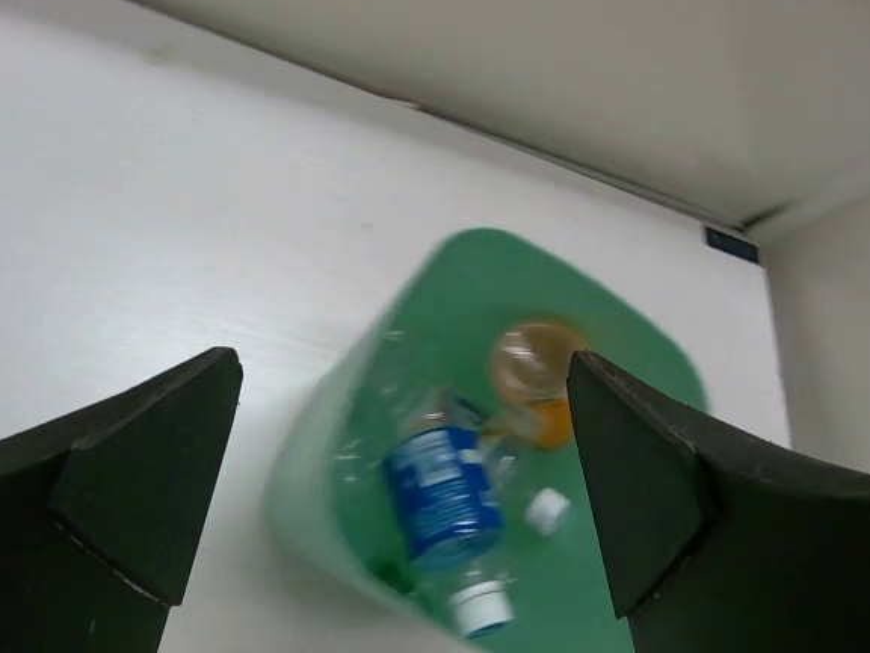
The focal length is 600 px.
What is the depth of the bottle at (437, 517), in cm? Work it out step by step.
Actual size ≈ 6.0 cm
Edges: (402, 528), (496, 500)
Size in pixels = √((496 − 402)² + (528 − 500)²) = 98 px
Distance = focal length × actual size ÷ size in pixels = 600 × 6.0 ÷ 98 = 36.7 cm
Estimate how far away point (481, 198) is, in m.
0.680
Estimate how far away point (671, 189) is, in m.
0.807
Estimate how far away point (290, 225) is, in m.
0.574
